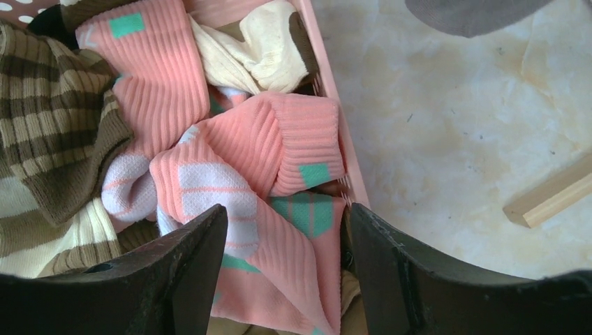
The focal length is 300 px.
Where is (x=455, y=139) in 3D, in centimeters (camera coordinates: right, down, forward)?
(12.3, -2.3, 23.2)

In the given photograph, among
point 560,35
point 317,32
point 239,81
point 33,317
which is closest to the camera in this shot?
point 33,317

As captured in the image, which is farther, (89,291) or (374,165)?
(374,165)

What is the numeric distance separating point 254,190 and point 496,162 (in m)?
0.187

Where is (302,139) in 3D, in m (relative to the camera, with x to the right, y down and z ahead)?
(0.003, -0.014, 0.146)

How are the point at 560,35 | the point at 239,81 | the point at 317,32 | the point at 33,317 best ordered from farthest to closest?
1. the point at 560,35
2. the point at 239,81
3. the point at 317,32
4. the point at 33,317

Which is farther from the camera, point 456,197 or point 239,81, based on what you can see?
point 456,197

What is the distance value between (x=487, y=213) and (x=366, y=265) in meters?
0.170

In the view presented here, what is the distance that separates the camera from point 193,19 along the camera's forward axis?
0.748ft

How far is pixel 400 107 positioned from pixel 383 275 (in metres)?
0.169

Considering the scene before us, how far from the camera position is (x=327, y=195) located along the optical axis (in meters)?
0.206

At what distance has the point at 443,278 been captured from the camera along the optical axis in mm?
65

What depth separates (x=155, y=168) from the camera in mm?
158

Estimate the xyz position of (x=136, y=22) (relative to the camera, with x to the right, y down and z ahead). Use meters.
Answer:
(-0.109, -0.100, 0.203)

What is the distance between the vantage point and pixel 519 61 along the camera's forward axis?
0.744 ft

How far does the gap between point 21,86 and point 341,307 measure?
214 millimetres

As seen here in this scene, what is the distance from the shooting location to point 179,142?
0.548ft

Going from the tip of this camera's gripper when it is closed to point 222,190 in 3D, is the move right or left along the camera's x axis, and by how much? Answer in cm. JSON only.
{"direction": "left", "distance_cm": 3.4}

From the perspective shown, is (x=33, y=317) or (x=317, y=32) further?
(x=317, y=32)

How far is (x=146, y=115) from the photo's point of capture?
7.06 inches

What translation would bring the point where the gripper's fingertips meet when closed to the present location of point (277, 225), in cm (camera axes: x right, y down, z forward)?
(-0.6, 0.8, 0.8)

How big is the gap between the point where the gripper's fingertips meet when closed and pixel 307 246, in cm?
2.5

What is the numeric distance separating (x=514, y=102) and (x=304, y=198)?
180 millimetres

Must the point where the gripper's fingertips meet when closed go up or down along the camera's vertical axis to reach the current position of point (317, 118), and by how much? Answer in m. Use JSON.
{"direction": "up", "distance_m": 0.045}

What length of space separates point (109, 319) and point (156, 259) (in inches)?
1.00

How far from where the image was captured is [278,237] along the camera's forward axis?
0.156 meters

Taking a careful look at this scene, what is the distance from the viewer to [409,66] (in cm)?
23.2
